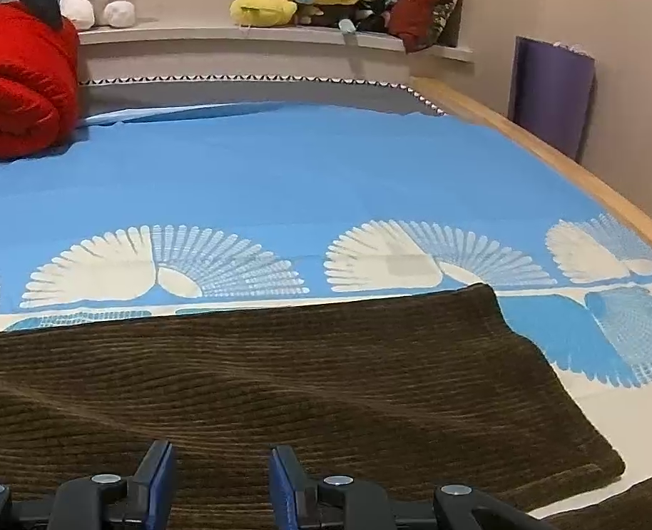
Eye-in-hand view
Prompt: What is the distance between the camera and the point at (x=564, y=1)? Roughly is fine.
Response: Looks like 48 inches.

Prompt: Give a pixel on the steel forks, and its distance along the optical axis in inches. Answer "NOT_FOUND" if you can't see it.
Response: NOT_FOUND

